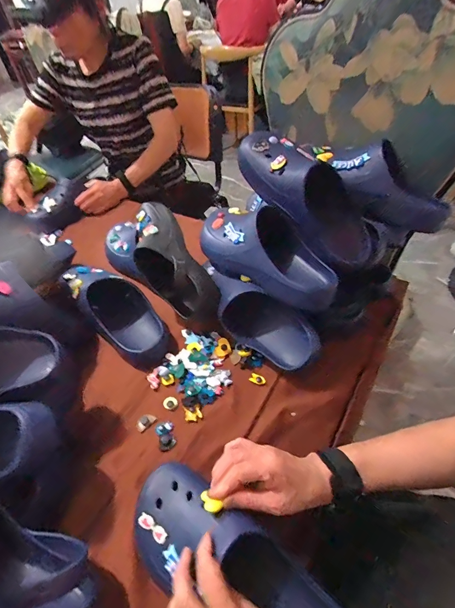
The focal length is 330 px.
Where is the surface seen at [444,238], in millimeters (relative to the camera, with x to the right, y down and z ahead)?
(1012, -306, 1554)

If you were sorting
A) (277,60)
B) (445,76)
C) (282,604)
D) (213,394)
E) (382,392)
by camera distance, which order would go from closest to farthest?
(282,604) → (213,394) → (445,76) → (277,60) → (382,392)

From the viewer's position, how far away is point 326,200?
0.546 meters

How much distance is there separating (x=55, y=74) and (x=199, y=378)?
1.036 metres

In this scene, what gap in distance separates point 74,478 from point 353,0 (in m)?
0.834

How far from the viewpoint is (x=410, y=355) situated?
126.9cm

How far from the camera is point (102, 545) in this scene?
0.403m

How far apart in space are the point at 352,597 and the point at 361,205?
533 millimetres

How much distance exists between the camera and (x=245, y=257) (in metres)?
0.544

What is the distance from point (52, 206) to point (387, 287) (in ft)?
2.896

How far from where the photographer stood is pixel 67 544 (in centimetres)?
39.1

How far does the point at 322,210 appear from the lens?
1.798 feet

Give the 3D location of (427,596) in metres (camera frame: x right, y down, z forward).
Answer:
(0.190, 0.278, 0.315)

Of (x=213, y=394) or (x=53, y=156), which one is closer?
(x=213, y=394)

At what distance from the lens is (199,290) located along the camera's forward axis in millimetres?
564

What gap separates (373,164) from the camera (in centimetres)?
56.7

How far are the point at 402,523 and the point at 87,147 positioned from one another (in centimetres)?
201.1

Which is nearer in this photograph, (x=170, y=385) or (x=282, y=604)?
(x=282, y=604)

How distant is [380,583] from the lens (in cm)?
32.9

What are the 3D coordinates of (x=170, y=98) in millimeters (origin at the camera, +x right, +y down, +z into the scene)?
(-172, -610, 964)

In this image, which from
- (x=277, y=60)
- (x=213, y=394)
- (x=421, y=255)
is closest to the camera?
(x=213, y=394)

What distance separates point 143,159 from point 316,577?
105.6 cm

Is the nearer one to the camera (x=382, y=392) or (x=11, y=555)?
(x=11, y=555)
